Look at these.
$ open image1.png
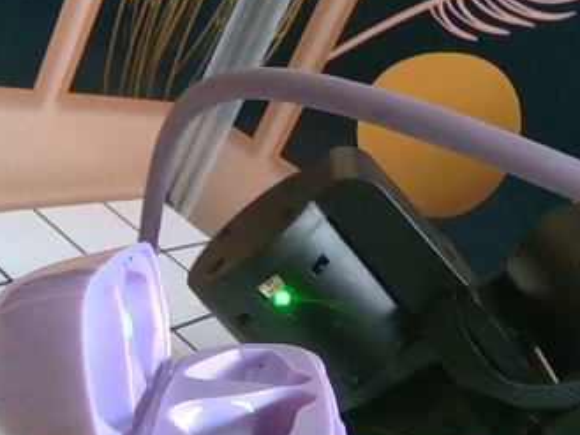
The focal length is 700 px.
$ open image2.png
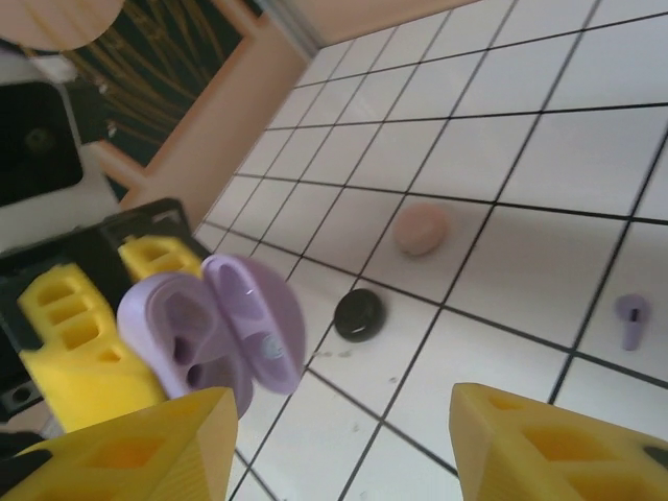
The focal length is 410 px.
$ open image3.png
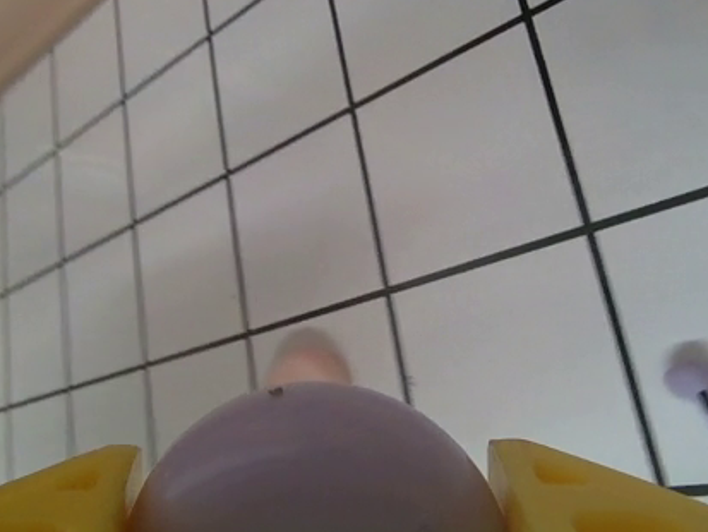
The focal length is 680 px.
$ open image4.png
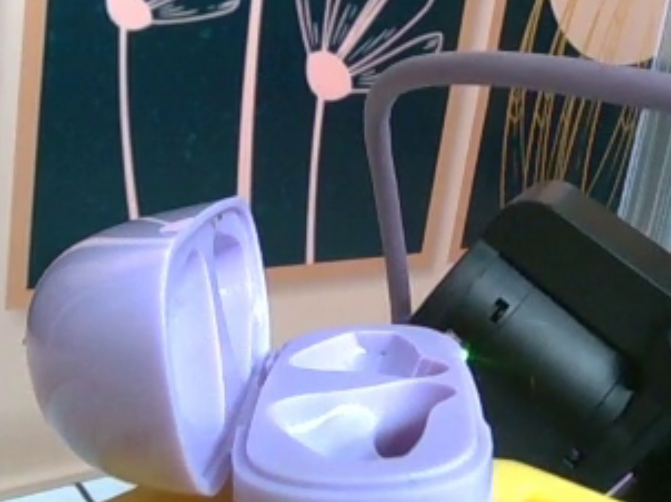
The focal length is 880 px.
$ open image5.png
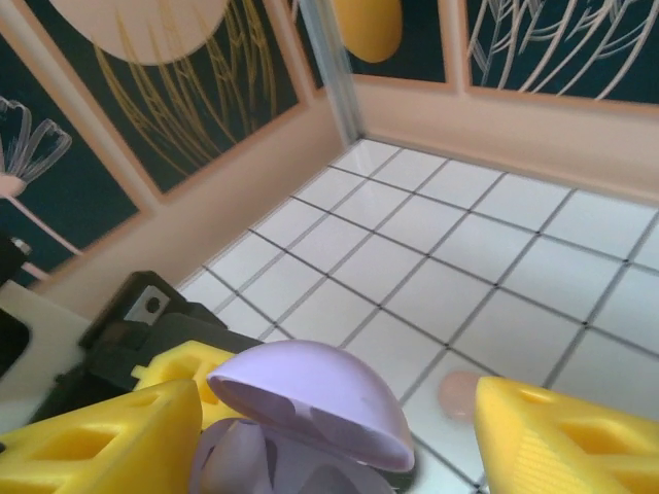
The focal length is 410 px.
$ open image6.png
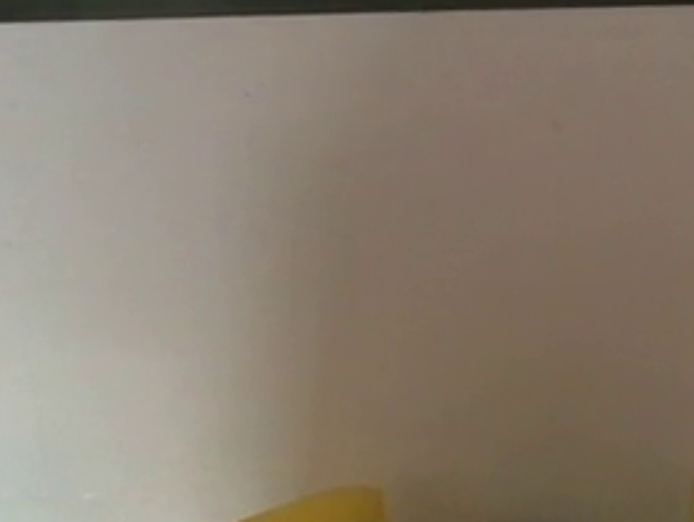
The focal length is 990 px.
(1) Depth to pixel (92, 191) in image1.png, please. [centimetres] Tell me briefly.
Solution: Maybe 79.2 centimeters.
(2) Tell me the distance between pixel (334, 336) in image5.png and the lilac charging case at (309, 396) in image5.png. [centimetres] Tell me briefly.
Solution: I'd say 42.7 centimeters.
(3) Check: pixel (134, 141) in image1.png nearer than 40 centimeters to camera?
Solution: no
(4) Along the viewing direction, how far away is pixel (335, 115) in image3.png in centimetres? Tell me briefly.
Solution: The camera is 36.4 centimeters from pixel (335, 115) in image3.png.
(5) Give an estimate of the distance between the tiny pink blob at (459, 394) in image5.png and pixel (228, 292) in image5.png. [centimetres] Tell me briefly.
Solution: Close to 36.8 centimeters.
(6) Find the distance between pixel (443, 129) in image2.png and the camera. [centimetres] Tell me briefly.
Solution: Around 44.0 centimeters.
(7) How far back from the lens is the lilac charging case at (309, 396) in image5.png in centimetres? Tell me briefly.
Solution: I'd say 8.1 centimeters.
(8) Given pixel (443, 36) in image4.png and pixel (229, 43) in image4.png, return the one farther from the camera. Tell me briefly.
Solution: It would be pixel (443, 36) in image4.png.
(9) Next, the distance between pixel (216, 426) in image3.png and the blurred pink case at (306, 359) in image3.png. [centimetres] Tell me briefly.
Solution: About 25.8 centimeters, straight-line.
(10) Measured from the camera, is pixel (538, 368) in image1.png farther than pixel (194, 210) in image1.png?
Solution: no
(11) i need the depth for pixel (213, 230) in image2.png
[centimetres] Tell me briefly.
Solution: I'd estimate 66.7 centimeters.
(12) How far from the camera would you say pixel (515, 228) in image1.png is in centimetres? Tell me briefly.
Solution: Depth: 73.2 centimeters.
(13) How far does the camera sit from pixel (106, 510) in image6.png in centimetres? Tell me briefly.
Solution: Roughly 11.0 centimeters.
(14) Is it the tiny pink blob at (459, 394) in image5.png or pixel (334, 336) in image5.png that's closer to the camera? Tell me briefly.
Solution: Looks like the tiny pink blob at (459, 394) in image5.png.
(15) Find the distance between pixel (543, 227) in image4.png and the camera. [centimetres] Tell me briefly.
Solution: About 21.0 centimeters.
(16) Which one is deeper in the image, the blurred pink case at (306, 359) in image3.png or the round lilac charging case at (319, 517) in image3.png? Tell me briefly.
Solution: The farther one is the blurred pink case.
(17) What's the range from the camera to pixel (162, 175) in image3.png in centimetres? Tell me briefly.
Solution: The depth is 45.6 centimeters.
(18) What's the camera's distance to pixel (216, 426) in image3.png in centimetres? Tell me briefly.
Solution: 8.5 centimeters.
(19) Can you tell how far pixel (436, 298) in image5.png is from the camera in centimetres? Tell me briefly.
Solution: 49.5 centimeters from the camera.
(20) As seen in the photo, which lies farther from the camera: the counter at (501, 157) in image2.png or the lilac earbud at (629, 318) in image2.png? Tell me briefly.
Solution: Probably the counter.
